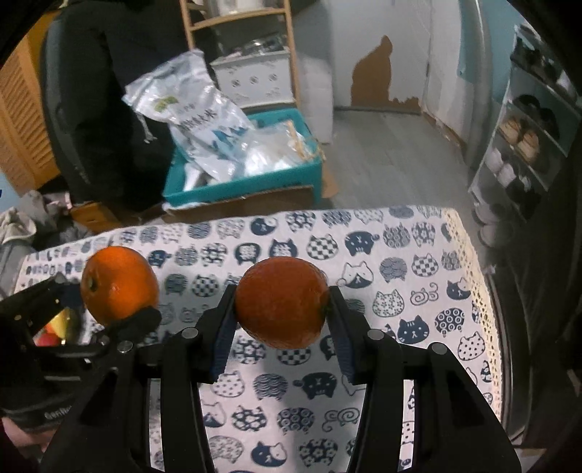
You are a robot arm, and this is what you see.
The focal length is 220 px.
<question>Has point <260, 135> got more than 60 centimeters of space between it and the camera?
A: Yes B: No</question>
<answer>B: No</answer>
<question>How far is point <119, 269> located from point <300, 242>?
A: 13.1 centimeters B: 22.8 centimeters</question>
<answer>B: 22.8 centimeters</answer>
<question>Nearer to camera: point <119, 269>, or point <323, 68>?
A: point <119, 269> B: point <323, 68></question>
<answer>A: point <119, 269></answer>
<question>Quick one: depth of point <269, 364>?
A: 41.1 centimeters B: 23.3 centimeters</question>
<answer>B: 23.3 centimeters</answer>
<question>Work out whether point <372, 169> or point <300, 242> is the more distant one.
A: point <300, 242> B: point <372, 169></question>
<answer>B: point <372, 169></answer>
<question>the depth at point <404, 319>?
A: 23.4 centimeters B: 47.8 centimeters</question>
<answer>A: 23.4 centimeters</answer>
